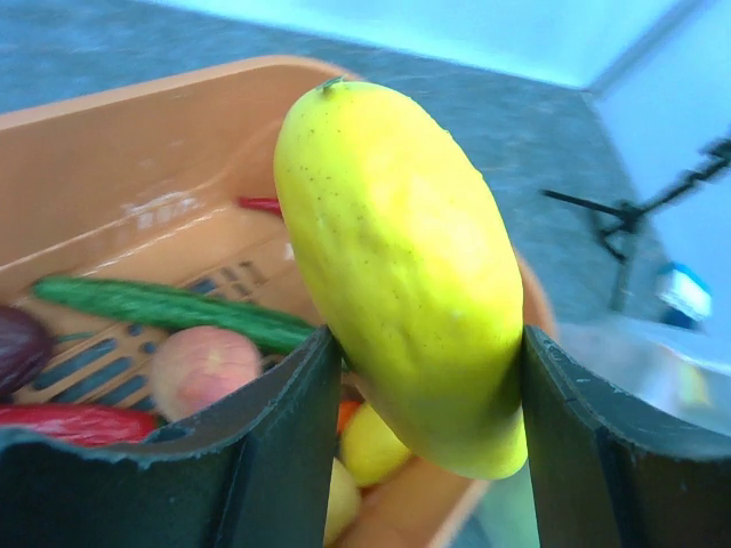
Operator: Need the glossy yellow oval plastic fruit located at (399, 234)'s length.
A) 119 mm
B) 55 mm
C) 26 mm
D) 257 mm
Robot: A
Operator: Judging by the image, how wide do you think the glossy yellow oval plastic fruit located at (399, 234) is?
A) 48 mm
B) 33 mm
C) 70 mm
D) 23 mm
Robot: A
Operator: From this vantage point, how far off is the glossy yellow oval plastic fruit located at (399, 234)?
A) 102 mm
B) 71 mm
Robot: A
